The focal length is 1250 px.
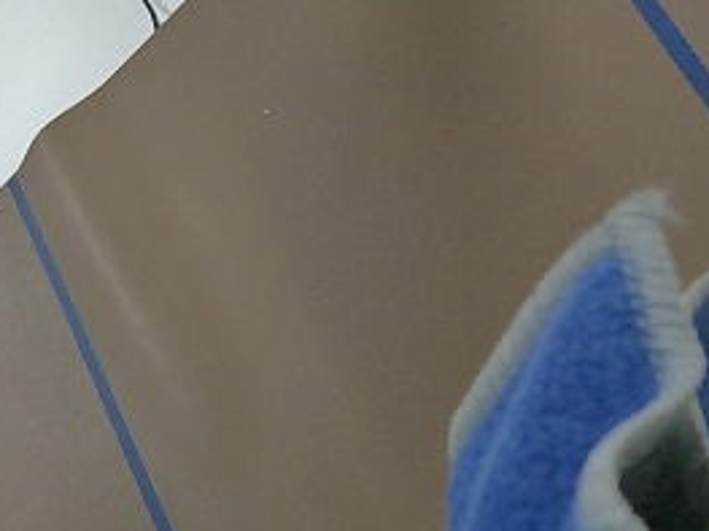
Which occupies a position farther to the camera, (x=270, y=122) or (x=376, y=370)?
(x=270, y=122)

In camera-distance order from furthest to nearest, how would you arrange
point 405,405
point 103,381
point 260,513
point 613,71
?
point 103,381
point 260,513
point 405,405
point 613,71

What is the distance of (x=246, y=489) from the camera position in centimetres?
70.2

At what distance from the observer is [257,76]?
2.314 ft

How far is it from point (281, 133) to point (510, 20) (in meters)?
0.150

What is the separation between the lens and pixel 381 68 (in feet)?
2.161

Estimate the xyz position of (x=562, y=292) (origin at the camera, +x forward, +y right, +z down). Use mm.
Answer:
(173, 29, 4)

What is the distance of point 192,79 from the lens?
73.1 centimetres

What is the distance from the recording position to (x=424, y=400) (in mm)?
639

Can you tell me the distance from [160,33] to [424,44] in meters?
0.186

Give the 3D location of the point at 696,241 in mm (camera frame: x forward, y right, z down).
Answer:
(561, 155, -11)

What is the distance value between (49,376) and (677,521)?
0.677 meters

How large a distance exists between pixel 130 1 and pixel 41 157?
0.548 ft

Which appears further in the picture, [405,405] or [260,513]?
[260,513]

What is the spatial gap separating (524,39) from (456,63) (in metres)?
0.039

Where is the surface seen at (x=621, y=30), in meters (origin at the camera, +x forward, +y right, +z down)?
(0.583, 0.126, -0.111)

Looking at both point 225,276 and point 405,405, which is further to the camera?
point 225,276

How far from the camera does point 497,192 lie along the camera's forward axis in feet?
2.028

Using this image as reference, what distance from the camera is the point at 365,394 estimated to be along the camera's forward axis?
0.659 m

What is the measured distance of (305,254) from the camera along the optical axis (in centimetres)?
68.3

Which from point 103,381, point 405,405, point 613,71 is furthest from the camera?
point 103,381

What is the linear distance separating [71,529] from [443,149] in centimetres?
34.3

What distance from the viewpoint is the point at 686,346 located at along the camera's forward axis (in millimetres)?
163
